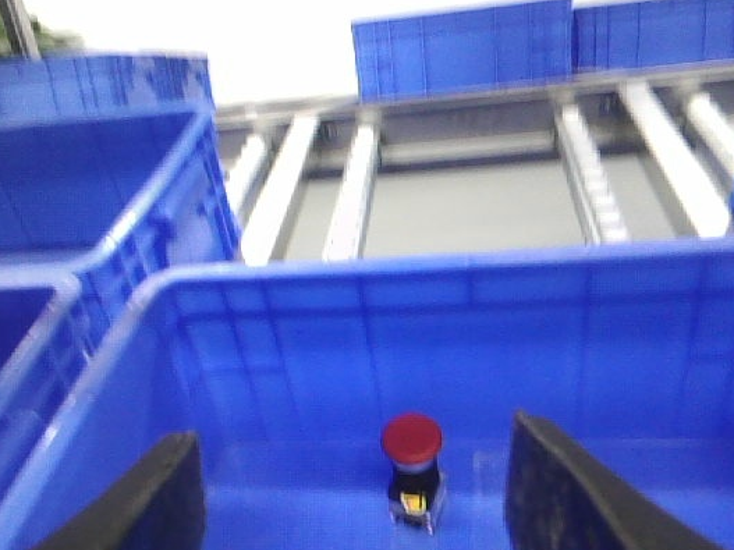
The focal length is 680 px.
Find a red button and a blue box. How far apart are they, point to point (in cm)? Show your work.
Red button: pixel (414, 436), depth ≈ 43.0 cm
Blue box: pixel (513, 45), depth ≈ 138.3 cm
Offset in the image plane ≈ 65.3 cm
Depth offset = 138.3 - 43.0 = 95.3 cm
Distance = √(offset in the image plane² + depth offset²) = √(65.3² + 95.3²) = 115.5 cm
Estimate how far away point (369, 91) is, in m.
1.461
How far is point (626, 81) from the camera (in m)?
1.040
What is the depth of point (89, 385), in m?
0.380
